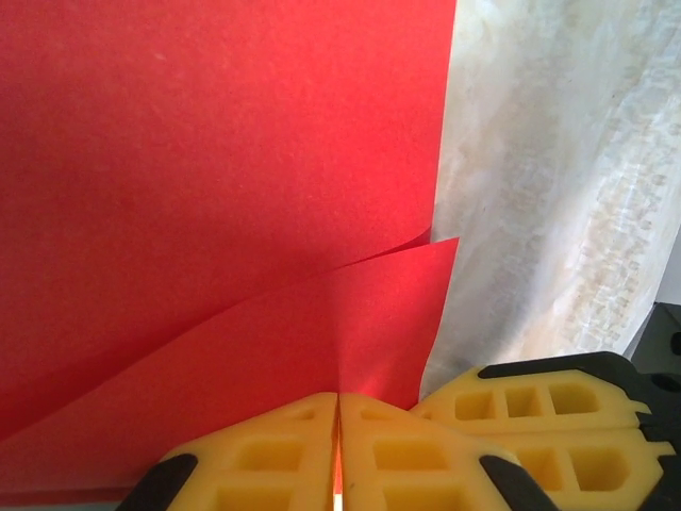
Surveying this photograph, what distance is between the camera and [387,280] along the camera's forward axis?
0.295 ft

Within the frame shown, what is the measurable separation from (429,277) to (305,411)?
0.142 ft

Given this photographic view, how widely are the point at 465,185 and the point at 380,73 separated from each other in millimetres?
45

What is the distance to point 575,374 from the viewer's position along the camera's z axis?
0.322 ft

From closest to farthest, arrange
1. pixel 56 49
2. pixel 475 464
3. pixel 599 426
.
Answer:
pixel 56 49 → pixel 475 464 → pixel 599 426

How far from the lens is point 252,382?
0.233 feet

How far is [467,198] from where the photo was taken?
10.8 cm

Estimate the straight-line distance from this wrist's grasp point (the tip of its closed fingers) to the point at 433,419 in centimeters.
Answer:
2.3

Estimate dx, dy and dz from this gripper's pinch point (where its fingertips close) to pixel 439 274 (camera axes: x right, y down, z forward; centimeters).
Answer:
(2.6, -3.0, 1.1)

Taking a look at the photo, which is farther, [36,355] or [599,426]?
[599,426]

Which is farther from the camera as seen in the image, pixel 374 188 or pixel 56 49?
pixel 374 188

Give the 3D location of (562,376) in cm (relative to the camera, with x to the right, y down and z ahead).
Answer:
(5.4, 2.8, 9.9)

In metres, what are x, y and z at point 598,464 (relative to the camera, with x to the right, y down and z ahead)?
(0.050, 0.039, 0.078)

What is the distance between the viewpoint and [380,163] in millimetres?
78

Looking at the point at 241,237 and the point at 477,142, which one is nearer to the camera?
the point at 241,237

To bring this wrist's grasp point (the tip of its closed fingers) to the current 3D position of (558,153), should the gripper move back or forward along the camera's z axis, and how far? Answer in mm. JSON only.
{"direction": "forward", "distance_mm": 47}

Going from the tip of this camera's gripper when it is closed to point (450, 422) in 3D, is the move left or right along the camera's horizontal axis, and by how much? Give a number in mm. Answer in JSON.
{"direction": "right", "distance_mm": 26}

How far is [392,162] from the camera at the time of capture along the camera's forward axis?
0.262 feet

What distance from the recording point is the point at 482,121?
0.334ft

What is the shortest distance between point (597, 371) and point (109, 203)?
0.105 metres

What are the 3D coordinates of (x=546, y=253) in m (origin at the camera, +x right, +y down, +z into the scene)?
(0.083, -0.002, 0.163)

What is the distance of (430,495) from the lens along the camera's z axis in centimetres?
5.8

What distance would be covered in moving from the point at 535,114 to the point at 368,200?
73mm

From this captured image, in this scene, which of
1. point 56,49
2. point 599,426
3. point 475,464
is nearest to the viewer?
point 56,49

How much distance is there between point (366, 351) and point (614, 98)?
152 mm

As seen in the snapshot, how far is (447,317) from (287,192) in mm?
73

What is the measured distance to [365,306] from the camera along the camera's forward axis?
8.7cm
